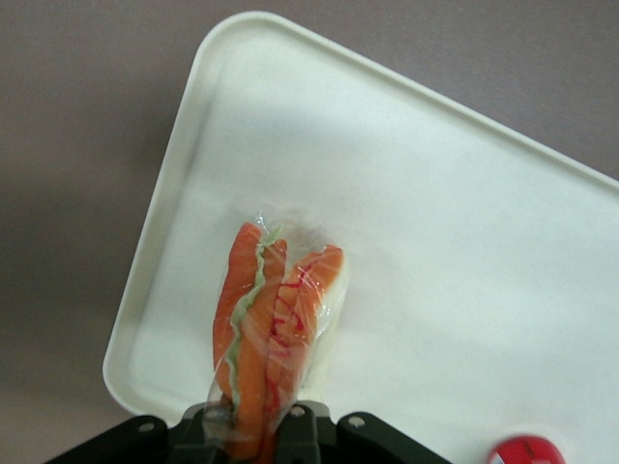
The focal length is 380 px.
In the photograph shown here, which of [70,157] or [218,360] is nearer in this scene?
[218,360]

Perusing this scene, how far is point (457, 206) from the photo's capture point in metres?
0.213

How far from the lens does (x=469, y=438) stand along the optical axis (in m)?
0.262

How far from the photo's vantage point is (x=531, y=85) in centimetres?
19.2

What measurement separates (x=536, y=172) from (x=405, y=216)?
0.074 m

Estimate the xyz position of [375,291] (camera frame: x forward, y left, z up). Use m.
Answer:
(0.232, -0.039, -0.034)

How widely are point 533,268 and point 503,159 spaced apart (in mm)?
69

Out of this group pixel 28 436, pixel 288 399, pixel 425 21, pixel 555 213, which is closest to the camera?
pixel 288 399

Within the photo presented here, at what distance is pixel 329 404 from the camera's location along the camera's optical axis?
10.26 inches

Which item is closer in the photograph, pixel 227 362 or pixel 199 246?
pixel 227 362

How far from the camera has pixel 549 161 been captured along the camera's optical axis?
203 millimetres

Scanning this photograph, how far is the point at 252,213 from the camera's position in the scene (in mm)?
220

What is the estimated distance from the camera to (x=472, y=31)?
7.35 inches

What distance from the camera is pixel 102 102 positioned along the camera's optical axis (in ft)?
0.683

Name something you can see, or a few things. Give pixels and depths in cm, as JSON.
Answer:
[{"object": "tray", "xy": [406, 174], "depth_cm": 20.9}, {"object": "sandwich", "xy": [276, 329], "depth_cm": 13.8}]

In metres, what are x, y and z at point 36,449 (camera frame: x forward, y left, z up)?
(0.292, 0.214, -0.166)

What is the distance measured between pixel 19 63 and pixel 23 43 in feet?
0.034

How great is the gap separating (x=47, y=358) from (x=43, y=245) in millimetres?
87
